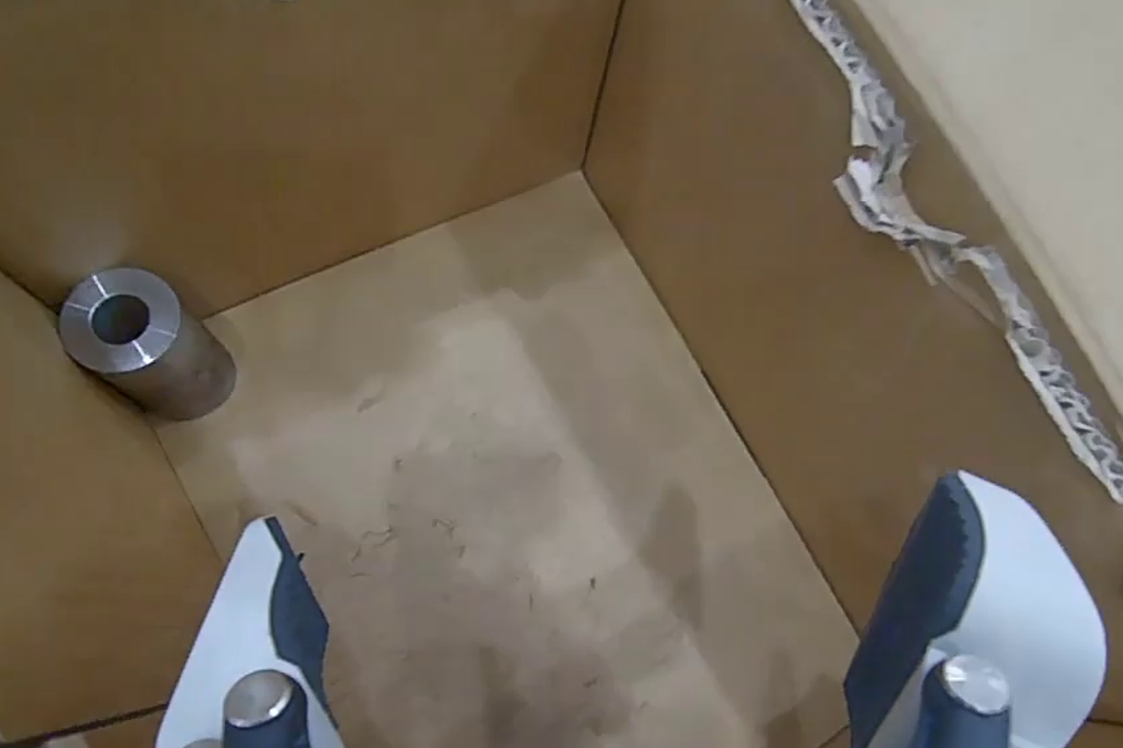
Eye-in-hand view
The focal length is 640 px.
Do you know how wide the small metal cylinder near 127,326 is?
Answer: 3.5cm.
